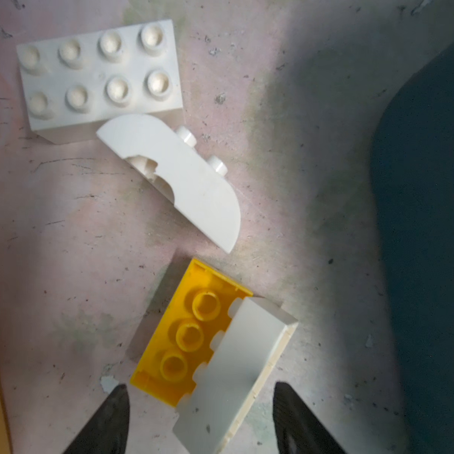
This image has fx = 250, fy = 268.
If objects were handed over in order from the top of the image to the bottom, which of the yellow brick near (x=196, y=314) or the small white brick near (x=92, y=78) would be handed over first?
the small white brick
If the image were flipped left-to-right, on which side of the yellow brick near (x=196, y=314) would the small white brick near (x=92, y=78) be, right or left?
right
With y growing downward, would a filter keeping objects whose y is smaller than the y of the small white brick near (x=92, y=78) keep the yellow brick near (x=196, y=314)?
no
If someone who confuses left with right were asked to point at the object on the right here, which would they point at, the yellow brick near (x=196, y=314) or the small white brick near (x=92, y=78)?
the small white brick
